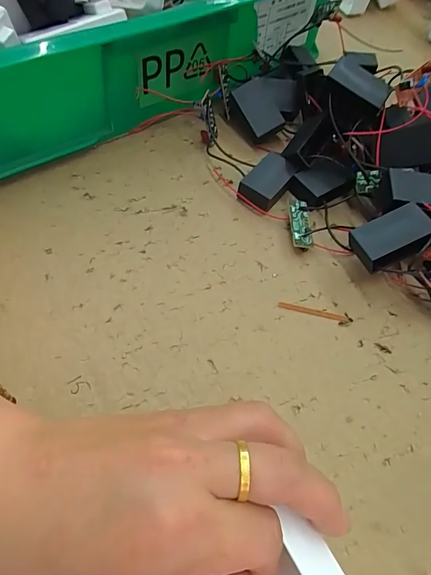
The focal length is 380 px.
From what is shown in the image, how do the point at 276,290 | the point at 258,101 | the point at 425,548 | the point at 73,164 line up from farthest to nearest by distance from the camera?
the point at 258,101 → the point at 73,164 → the point at 276,290 → the point at 425,548

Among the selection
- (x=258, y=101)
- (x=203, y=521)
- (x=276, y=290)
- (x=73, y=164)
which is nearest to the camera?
(x=203, y=521)

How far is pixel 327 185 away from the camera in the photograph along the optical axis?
11.97 inches

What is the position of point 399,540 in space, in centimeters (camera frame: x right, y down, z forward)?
(9.3, 12.8, 19.4)

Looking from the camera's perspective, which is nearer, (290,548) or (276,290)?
(290,548)

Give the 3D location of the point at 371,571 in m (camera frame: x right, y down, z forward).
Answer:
(0.076, 0.138, 0.186)

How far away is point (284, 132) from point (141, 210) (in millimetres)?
160

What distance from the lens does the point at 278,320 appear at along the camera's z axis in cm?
25.4

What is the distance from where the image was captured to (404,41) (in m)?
0.530

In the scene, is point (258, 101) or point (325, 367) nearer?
point (325, 367)

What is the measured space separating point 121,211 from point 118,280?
0.063m

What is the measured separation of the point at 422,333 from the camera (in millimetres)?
258

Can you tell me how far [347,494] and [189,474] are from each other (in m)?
0.121

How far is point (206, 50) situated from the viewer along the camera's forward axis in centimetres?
32.0

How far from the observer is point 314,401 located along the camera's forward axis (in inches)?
8.96

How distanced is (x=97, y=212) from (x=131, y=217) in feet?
0.085

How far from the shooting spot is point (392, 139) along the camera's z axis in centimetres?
28.9

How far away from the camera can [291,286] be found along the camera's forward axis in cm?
26.9

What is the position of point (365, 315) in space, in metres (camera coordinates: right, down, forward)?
(0.102, 0.019, 0.261)

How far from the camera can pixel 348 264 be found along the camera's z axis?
28.3 centimetres

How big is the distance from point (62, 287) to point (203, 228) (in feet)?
0.356

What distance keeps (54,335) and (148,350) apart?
0.193ft

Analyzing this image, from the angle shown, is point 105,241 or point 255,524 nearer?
point 255,524
